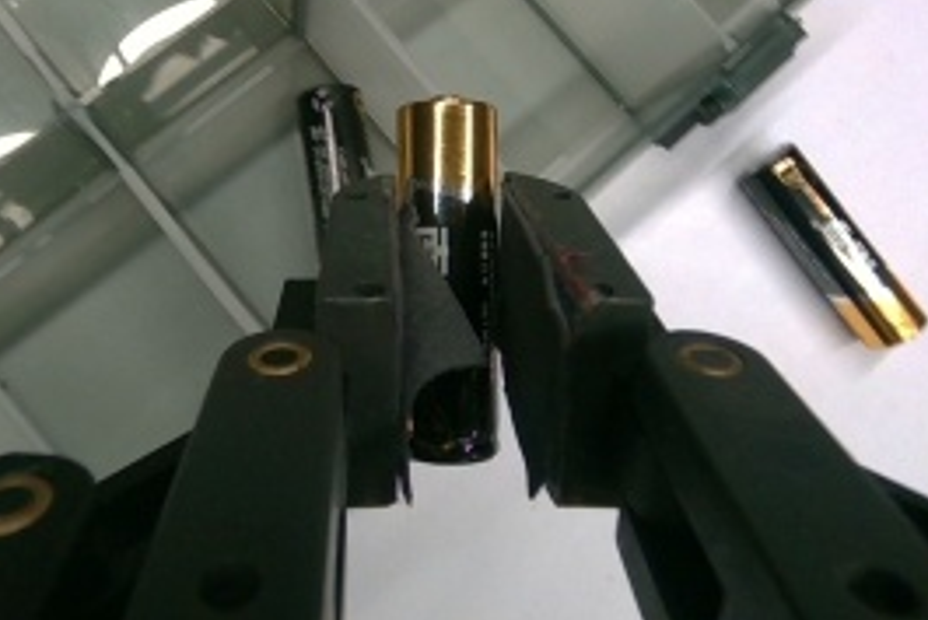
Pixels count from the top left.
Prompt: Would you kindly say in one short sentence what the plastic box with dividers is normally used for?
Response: It is normally used for storing and sorting small items.

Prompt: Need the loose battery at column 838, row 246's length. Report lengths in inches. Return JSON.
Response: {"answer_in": 1.9}

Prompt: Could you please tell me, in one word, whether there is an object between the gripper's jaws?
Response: Yes

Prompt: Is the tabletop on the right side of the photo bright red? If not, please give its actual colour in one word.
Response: White

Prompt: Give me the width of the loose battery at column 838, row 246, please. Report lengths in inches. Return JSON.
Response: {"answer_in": 0.5}

